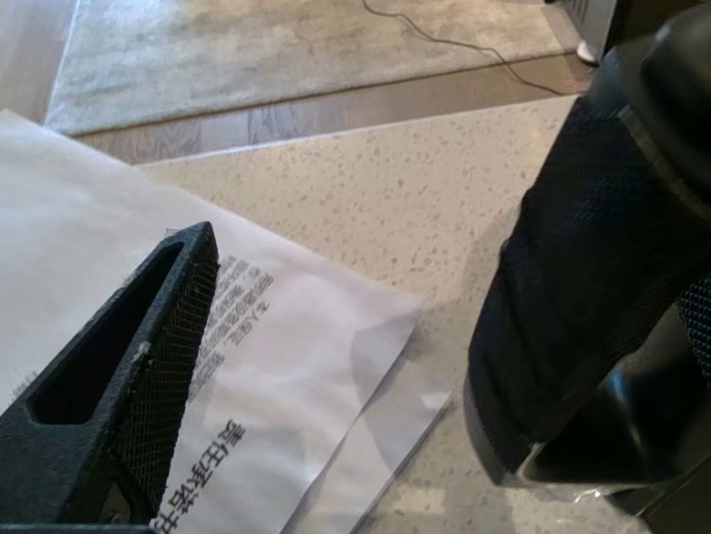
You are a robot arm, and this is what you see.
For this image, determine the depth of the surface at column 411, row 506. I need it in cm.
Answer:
21.9 cm
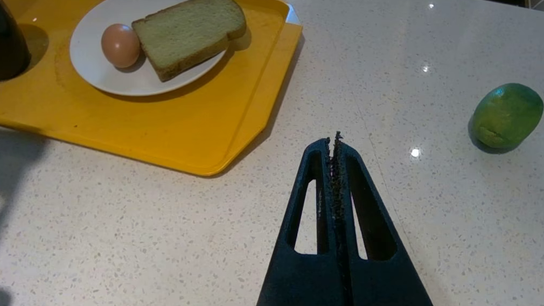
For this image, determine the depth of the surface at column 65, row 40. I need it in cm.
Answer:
47.6 cm
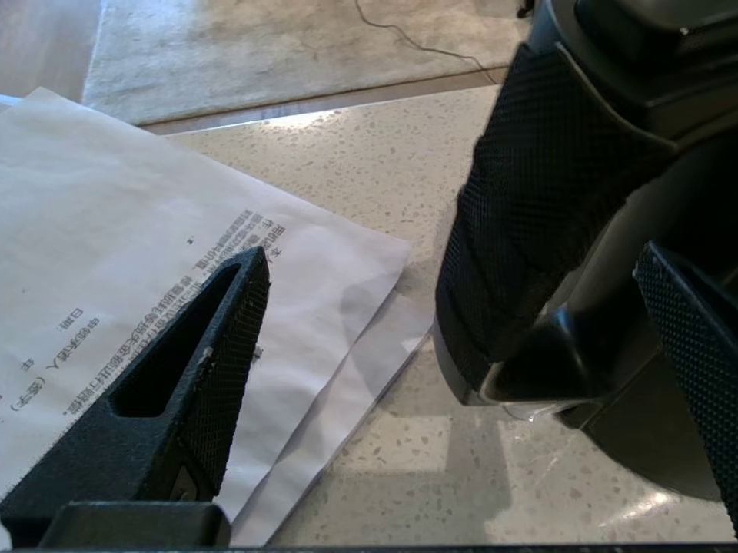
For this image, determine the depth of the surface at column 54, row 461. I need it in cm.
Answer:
7.4 cm
